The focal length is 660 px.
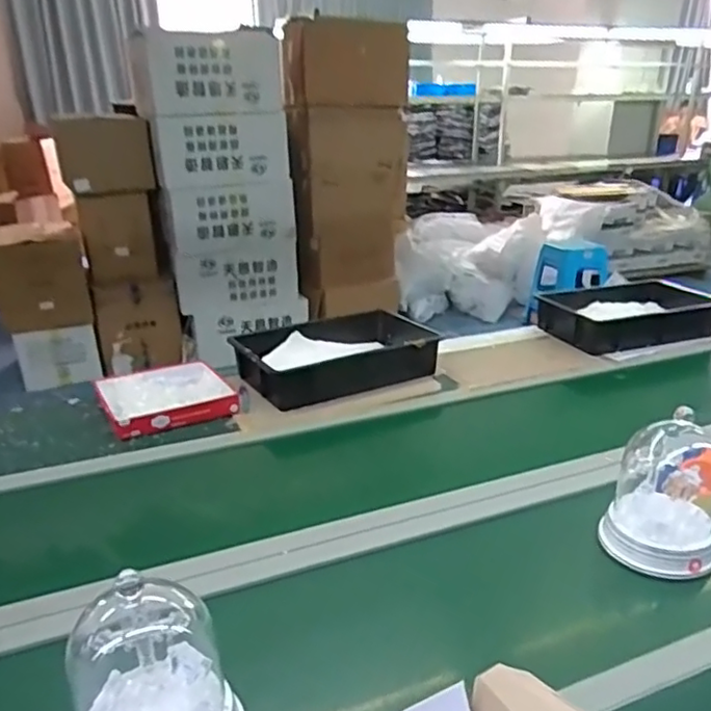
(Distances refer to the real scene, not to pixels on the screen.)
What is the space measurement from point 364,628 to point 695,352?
1.175 metres

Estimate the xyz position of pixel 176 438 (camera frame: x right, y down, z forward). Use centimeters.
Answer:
(-34.0, 16.0, 125.2)

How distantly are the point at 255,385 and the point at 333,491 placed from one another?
28.7cm

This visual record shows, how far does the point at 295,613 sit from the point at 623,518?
471mm

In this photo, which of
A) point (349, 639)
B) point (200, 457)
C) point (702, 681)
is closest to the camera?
point (702, 681)

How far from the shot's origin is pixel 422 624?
897 mm

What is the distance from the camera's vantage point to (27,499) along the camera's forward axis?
3.678 ft

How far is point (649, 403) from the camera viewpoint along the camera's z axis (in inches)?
58.99

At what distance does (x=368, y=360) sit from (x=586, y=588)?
670 millimetres

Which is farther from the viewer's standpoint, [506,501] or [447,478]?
[447,478]

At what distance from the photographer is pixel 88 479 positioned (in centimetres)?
112.7

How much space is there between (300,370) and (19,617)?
0.686 m

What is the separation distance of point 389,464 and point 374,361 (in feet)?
0.787

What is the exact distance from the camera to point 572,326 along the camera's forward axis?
1649mm

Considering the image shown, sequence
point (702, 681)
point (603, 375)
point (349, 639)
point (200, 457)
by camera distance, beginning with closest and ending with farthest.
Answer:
point (702, 681) → point (349, 639) → point (200, 457) → point (603, 375)

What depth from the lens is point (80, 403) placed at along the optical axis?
1394 millimetres

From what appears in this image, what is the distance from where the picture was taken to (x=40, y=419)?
135.4 cm

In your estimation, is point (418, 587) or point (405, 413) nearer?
point (418, 587)

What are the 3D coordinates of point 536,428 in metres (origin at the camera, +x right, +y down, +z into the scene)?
(0.426, 0.174, 1.518)

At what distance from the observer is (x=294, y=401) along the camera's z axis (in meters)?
1.340

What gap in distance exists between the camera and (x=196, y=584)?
2.633 feet

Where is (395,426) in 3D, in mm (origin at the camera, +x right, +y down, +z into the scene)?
(89, 160, 1439)

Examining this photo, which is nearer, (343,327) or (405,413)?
(405,413)
